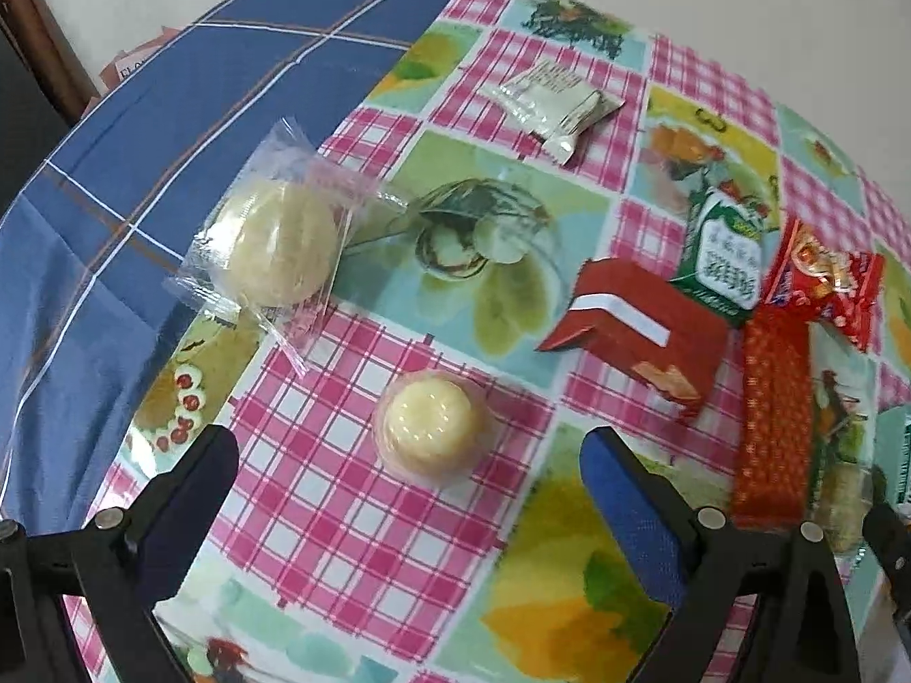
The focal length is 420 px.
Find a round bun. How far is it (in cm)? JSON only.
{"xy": [273, 235], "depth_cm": 15.9}
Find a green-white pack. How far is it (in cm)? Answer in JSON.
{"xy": [720, 256], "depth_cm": 16.1}
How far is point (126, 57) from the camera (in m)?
0.538
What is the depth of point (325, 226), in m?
0.174
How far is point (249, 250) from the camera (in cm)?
15.8
